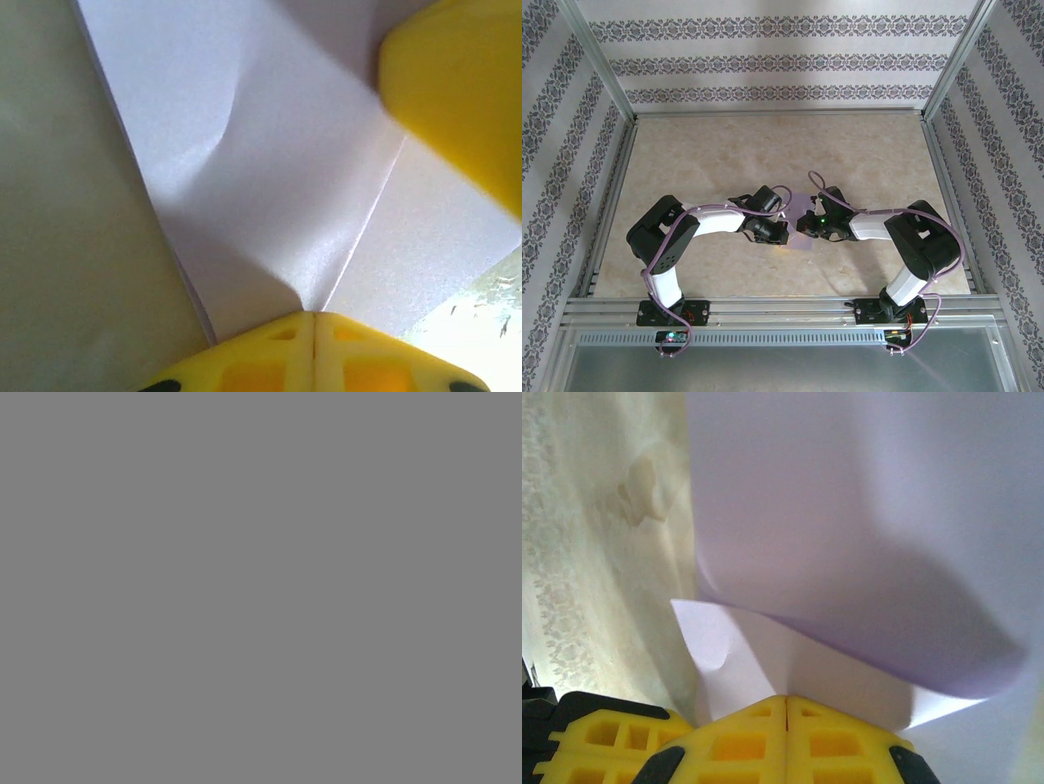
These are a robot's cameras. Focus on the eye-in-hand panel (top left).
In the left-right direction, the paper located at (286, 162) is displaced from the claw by 0.5 centimeters to the left.
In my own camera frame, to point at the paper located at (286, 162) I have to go up.
